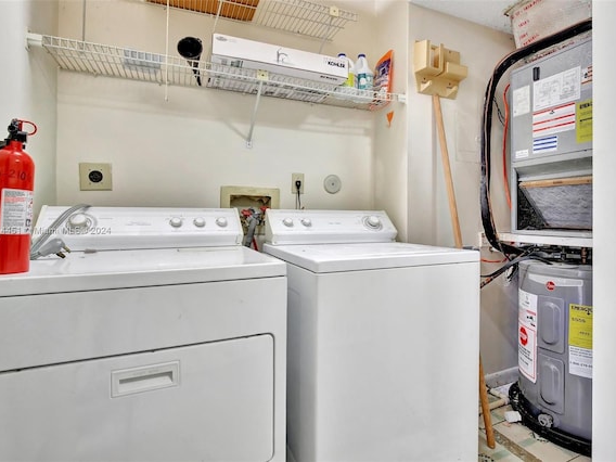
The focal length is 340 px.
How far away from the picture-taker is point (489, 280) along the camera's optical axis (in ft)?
6.65

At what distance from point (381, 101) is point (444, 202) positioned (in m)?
0.72

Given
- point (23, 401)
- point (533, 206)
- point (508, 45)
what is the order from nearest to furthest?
point (23, 401)
point (533, 206)
point (508, 45)

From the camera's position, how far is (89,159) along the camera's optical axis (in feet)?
5.58

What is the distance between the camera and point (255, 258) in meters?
1.20

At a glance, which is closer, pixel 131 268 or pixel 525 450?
pixel 131 268

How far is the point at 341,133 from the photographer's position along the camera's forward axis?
219 cm

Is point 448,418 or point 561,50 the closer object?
point 448,418

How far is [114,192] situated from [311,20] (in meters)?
1.45

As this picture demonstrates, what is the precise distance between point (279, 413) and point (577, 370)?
143 centimetres

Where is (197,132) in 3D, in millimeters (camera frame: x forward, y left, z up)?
(1884, 602, 540)

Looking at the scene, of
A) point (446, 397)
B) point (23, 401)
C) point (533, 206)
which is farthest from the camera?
point (533, 206)

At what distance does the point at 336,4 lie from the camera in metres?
2.12

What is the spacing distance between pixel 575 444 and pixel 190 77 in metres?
2.60

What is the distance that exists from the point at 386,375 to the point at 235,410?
53 cm

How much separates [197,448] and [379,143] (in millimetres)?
1907

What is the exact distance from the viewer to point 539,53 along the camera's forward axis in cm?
202

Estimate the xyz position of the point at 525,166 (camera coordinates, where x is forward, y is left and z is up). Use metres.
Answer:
(1.87, -1.23, 0.36)

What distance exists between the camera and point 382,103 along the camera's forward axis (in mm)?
2108

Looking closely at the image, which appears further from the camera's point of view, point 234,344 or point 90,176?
point 90,176

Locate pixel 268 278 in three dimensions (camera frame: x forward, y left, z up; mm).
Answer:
(1059, 121, -146)

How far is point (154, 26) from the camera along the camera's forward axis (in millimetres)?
1794

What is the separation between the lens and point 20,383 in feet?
2.73
